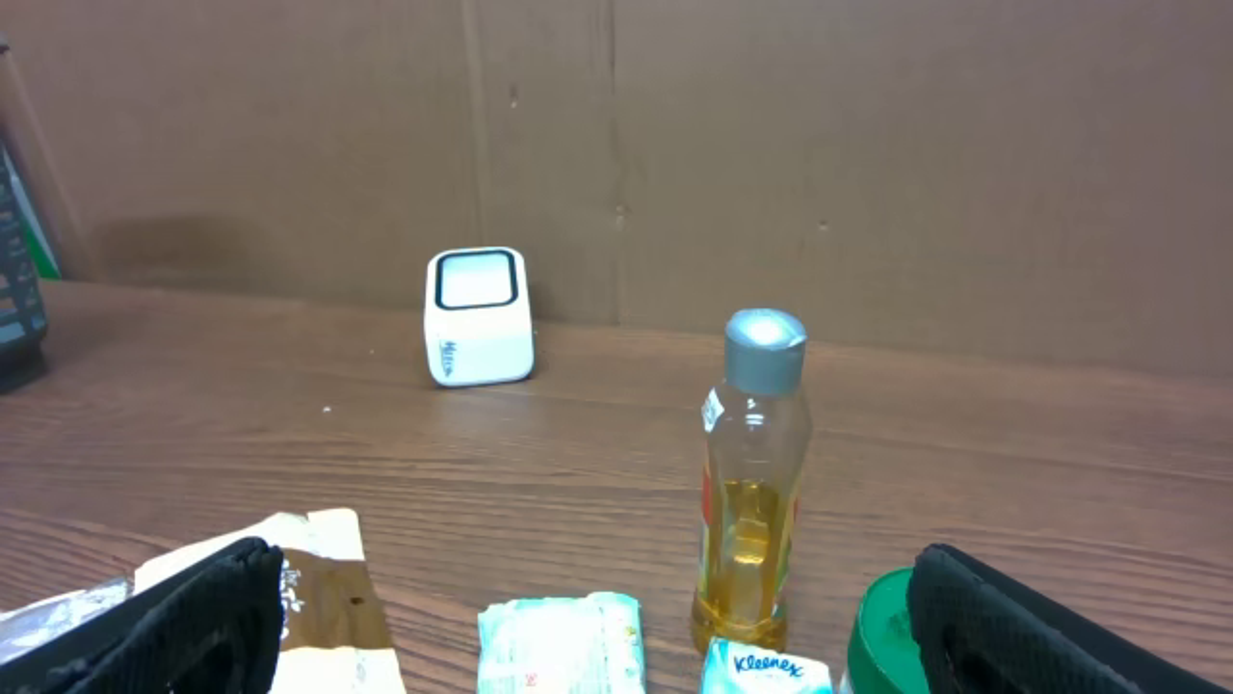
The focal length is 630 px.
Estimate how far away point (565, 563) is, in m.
0.35
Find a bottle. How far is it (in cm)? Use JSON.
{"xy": [756, 411], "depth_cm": 24.1}
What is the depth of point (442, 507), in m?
0.40
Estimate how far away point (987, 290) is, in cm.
54.1
